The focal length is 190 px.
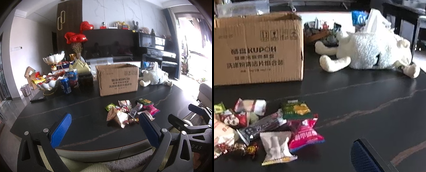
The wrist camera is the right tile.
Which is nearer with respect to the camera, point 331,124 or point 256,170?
point 256,170

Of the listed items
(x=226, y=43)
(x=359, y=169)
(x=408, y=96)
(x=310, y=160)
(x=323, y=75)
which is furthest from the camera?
(x=323, y=75)

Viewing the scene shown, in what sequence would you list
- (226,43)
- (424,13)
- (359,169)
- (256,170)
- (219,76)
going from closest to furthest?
1. (359,169)
2. (256,170)
3. (226,43)
4. (219,76)
5. (424,13)

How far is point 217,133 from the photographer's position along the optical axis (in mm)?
269

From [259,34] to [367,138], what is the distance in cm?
30.5

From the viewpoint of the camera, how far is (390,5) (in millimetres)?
1940

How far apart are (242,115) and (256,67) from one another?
0.143 m

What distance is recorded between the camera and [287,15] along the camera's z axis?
1.711 ft

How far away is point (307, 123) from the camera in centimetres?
31.4

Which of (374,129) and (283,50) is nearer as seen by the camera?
(374,129)

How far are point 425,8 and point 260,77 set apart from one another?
1.901 meters

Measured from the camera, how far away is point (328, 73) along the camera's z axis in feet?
1.740

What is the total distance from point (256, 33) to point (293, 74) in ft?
0.439

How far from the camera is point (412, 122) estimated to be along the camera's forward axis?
0.372 metres

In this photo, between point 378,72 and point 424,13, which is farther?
point 424,13

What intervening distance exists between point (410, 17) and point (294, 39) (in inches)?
65.42

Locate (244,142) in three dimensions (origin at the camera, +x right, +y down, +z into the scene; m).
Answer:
(-0.122, 0.096, 0.292)

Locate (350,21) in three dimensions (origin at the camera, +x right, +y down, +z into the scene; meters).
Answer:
(0.301, -0.577, 1.651)

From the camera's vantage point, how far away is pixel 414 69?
0.514 m

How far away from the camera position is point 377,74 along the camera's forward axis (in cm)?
54.6

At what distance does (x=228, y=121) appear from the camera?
1.013 feet

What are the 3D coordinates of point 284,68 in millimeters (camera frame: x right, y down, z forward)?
(-84, -43, 447)

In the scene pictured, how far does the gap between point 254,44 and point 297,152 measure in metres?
0.253
